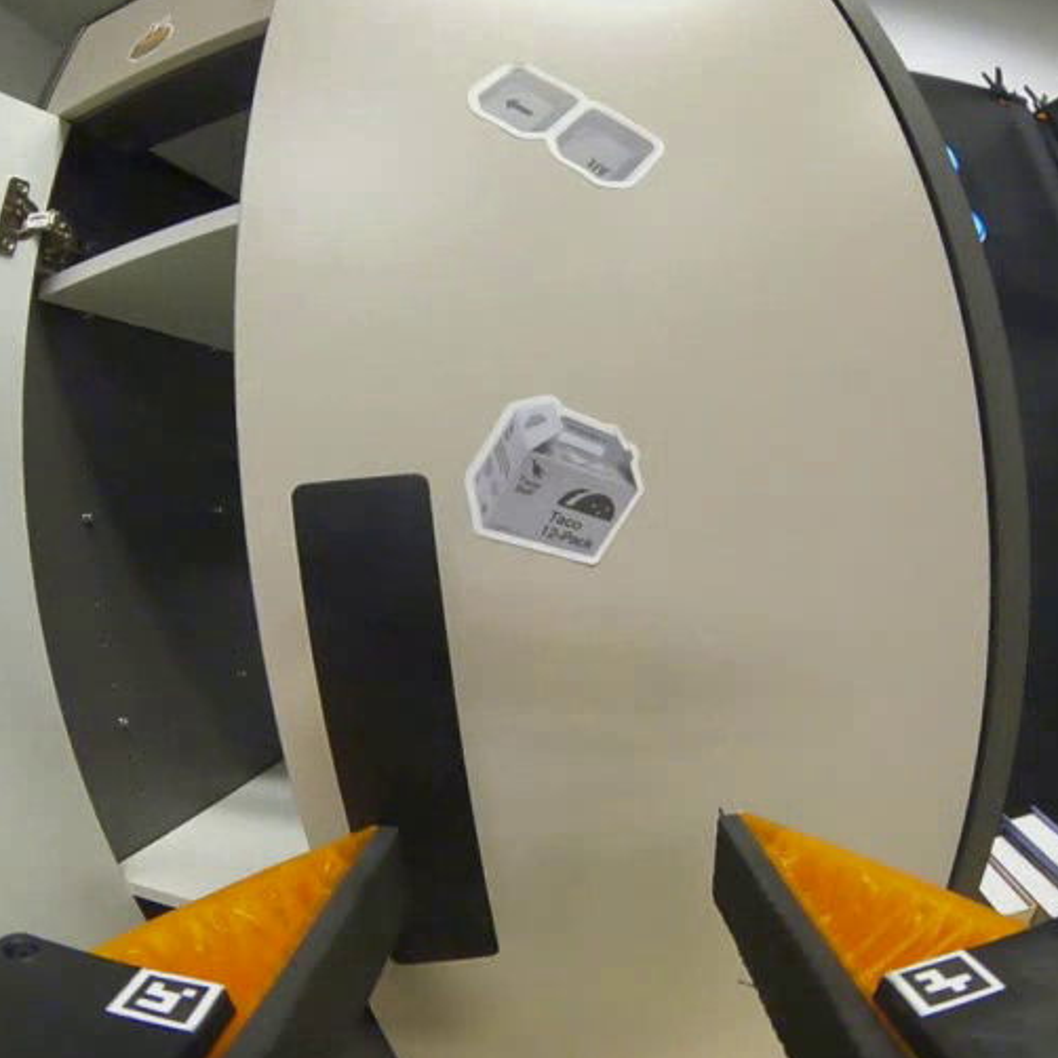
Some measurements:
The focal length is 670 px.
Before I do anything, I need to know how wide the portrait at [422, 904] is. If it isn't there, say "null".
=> null
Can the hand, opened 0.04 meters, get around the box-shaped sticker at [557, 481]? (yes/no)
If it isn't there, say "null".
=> No.
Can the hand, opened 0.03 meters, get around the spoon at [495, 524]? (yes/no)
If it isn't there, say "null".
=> null
